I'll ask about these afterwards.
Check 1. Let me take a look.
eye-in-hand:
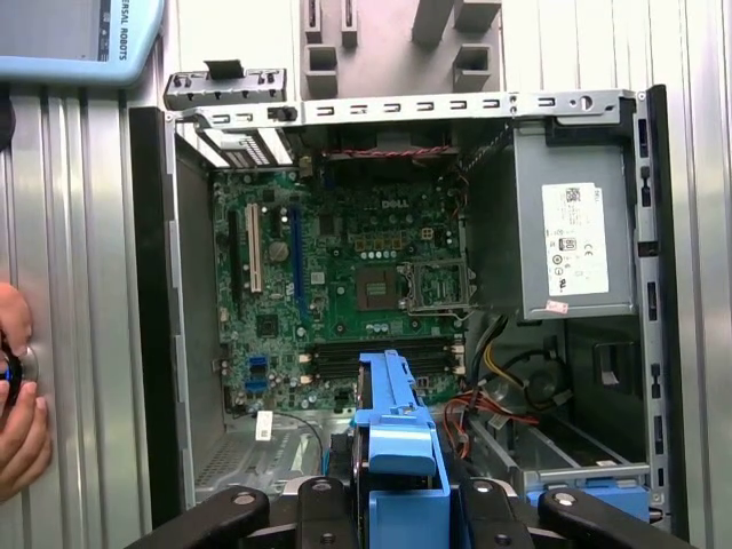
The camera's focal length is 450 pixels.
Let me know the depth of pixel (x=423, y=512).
around 11.5 cm
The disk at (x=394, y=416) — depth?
around 13.6 cm
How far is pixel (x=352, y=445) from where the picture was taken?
around 14.0 cm
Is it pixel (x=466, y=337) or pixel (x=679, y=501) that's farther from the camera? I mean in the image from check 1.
pixel (x=466, y=337)
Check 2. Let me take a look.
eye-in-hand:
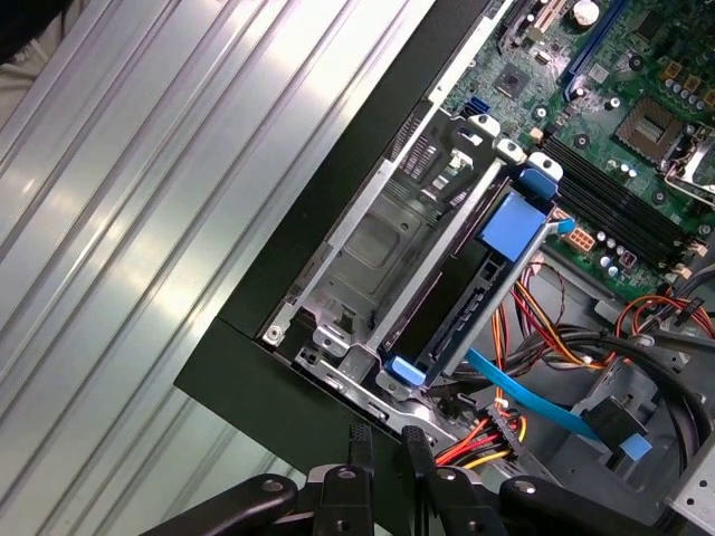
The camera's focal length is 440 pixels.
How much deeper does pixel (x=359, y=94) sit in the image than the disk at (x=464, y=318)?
around 15.2 cm
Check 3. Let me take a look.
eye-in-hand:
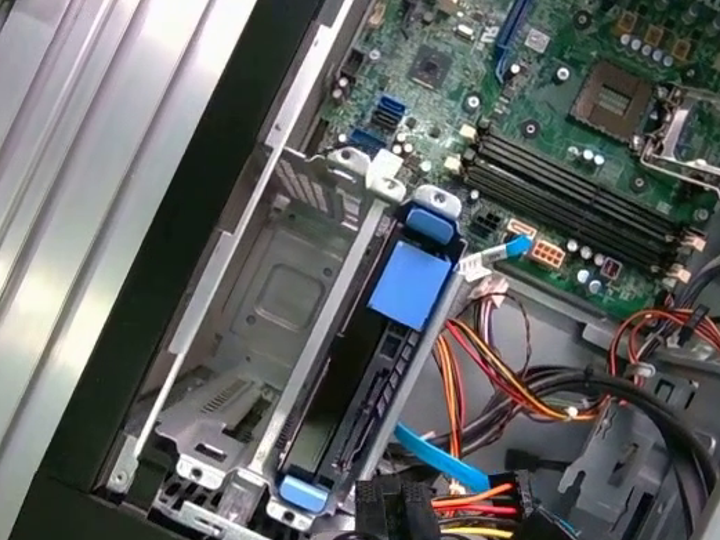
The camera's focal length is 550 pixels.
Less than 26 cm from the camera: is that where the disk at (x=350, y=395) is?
yes
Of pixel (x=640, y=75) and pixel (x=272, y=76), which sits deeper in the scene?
pixel (x=640, y=75)
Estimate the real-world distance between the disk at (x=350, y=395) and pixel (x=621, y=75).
around 27.2 cm
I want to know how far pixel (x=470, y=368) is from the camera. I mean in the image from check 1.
around 45.5 cm
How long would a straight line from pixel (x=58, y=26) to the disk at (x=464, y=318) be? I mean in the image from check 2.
around 39.8 cm
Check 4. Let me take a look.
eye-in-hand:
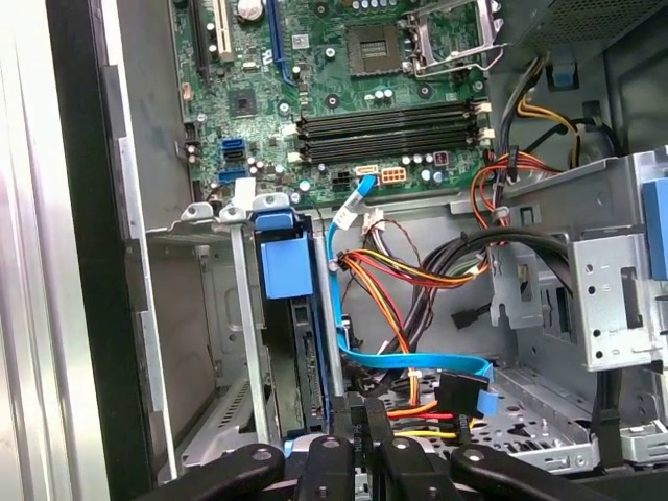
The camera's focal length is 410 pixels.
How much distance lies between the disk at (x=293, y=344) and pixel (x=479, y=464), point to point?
around 11.0 cm
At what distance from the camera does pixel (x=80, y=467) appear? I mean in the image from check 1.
around 46.4 cm
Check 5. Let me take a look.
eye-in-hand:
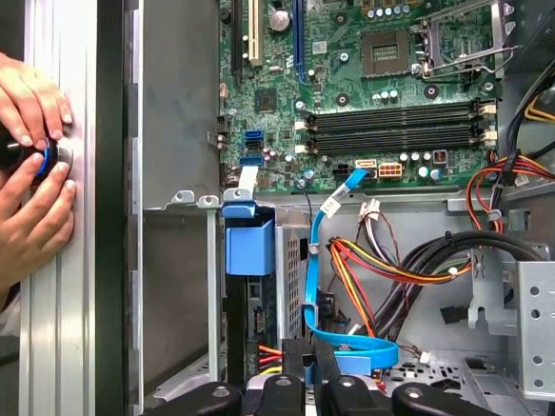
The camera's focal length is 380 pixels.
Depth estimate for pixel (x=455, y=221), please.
around 31.5 cm
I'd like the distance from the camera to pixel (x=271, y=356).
around 19.9 cm
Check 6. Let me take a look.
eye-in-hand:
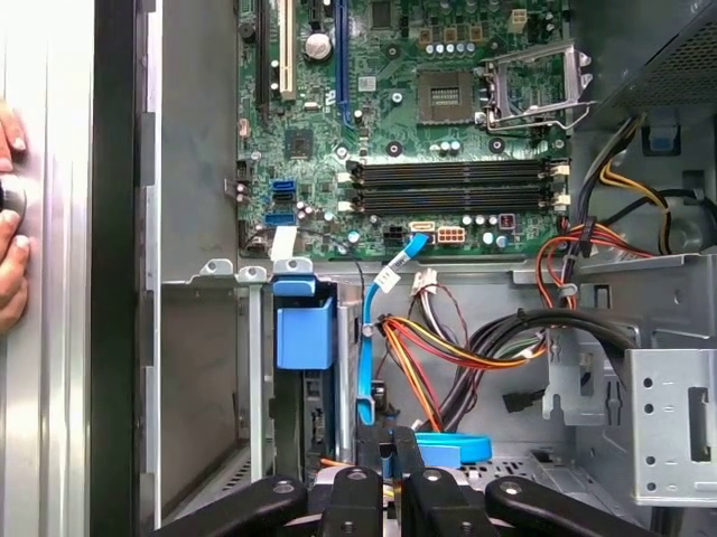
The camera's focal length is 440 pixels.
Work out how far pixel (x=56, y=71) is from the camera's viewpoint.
around 37.5 cm
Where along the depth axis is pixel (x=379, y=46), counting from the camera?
around 33.3 cm
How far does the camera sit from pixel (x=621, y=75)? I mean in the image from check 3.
around 33.7 cm
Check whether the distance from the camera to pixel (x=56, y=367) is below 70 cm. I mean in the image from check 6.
yes
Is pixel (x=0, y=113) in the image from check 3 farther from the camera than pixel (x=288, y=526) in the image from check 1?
yes
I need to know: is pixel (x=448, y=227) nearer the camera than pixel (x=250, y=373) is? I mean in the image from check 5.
no
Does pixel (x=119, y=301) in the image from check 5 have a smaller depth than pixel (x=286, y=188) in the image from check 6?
yes
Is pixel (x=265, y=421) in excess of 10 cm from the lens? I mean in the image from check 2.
yes
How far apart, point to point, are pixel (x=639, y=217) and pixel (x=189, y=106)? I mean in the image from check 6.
around 31.9 cm
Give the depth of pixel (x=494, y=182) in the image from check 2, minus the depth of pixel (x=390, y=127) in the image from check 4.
-11.8 cm
